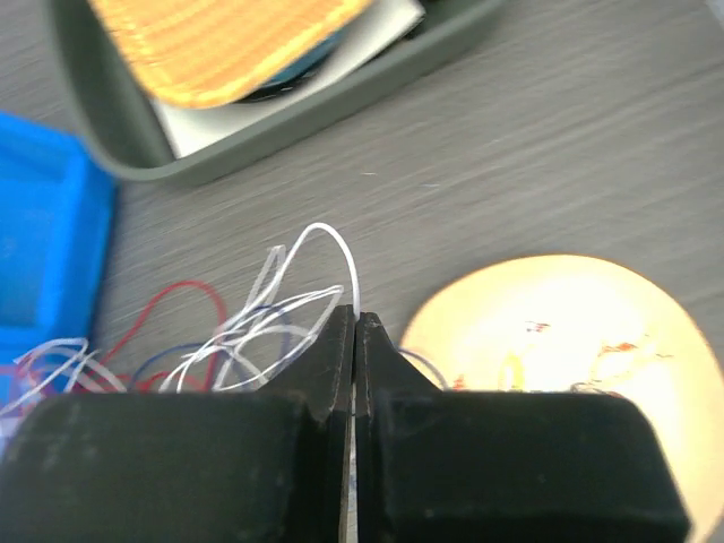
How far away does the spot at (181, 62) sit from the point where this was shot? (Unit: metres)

0.30 metres

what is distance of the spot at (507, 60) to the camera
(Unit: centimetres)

34 centimetres

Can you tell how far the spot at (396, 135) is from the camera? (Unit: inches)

14 inches

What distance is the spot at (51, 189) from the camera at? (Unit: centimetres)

38 centimetres

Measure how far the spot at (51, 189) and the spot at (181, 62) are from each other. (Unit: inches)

7 inches

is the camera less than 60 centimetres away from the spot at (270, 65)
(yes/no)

yes

